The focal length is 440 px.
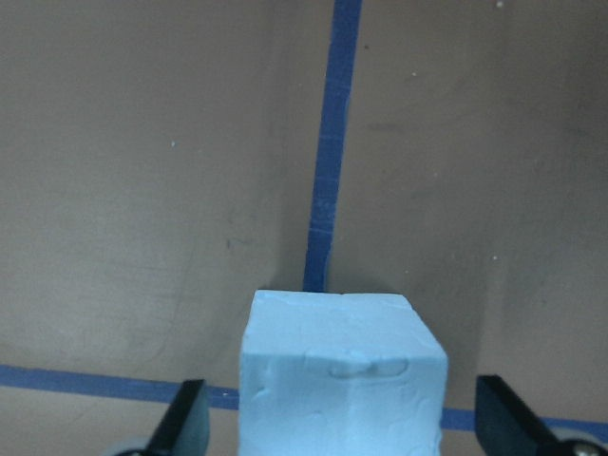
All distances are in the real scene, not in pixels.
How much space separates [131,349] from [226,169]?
0.282ft

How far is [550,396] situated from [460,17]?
159 mm

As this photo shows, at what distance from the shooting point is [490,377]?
14.0 cm

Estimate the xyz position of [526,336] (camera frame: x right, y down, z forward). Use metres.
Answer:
(0.092, 0.045, 0.184)

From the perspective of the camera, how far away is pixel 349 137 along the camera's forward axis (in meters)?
0.170

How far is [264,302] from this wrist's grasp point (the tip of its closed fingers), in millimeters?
41

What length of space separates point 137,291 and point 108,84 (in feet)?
0.268

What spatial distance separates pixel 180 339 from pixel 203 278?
2.8 cm

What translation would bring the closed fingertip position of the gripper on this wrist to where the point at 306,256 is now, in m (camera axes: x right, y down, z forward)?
(-0.012, -0.046, 0.018)

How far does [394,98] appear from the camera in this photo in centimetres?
16.7

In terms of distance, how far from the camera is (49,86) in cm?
16.7

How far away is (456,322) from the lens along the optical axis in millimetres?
183

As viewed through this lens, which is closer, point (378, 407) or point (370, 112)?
point (378, 407)

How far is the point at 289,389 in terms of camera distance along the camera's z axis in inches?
4.88

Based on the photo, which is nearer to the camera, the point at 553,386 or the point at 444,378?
the point at 444,378

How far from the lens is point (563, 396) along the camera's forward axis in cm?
18.9

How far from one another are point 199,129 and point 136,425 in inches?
5.10

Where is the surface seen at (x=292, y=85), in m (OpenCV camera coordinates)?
(-0.005, -0.054, 0.167)

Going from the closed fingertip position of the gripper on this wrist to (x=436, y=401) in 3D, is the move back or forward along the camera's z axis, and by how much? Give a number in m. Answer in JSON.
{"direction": "back", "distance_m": 0.035}

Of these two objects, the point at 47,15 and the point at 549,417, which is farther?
the point at 549,417

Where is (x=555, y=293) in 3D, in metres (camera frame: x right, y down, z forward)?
(0.102, 0.027, 0.181)

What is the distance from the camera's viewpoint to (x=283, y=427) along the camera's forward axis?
126 millimetres

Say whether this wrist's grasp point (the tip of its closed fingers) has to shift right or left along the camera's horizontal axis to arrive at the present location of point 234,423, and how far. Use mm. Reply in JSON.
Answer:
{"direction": "left", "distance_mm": 43}

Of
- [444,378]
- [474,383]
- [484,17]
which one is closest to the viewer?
[444,378]

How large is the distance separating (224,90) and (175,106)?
20 millimetres

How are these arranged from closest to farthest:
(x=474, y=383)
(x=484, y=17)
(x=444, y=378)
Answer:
(x=444, y=378) → (x=484, y=17) → (x=474, y=383)

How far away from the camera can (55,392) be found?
7.43 inches
